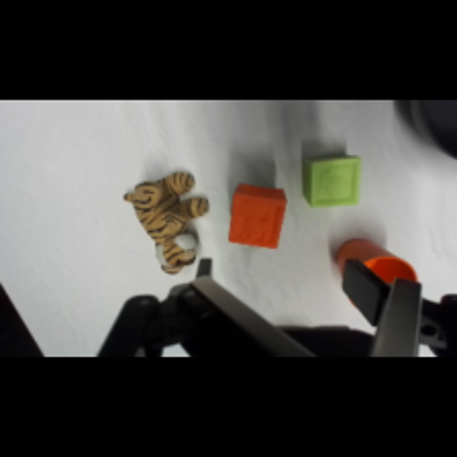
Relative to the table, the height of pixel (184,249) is 5.2 centimetres.
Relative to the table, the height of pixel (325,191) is 4.7 centimetres.
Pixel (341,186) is 4.7 centimetres above the table.
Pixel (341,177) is 4.7 centimetres above the table.
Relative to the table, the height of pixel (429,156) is 0.0 centimetres.
